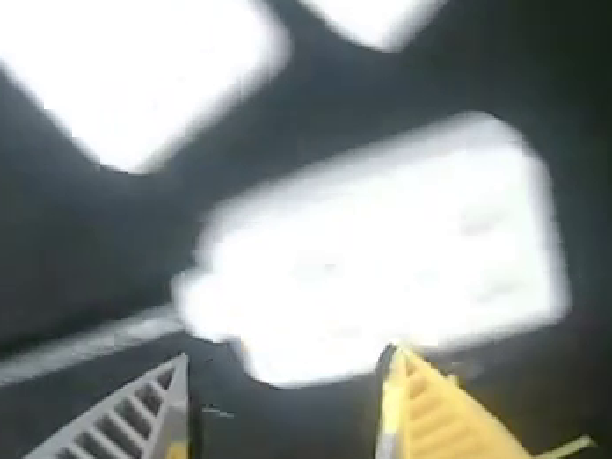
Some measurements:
Query: Measured side to side, is the white outlet socket at pixel (387, 254) larger than 8 cm? Yes or no?
Result: No
Query: How long is the white outlet socket at pixel (387, 254) physically? I need it in cm. Leave out the unit.
Result: 6.6
Query: Report the depth value at the white outlet socket at pixel (387, 254). I need it in cm. Leave out the unit.
Result: 13.7
